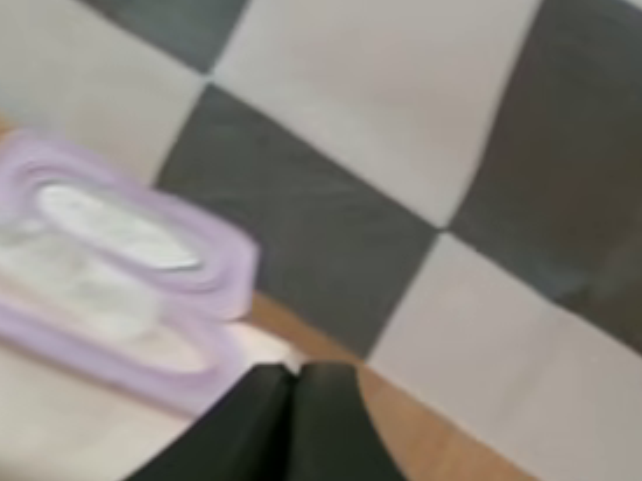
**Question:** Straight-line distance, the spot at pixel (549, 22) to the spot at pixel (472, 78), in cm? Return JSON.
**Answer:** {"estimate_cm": 5.0}

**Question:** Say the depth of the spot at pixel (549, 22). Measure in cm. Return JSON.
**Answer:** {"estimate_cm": 37.9}

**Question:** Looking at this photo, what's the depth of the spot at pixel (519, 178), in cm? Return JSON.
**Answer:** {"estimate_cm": 42.5}

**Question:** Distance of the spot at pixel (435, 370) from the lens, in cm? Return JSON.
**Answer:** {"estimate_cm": 47.5}

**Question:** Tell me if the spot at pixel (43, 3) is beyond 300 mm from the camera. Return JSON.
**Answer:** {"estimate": true}

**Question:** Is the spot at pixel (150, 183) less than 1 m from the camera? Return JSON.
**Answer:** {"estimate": true}

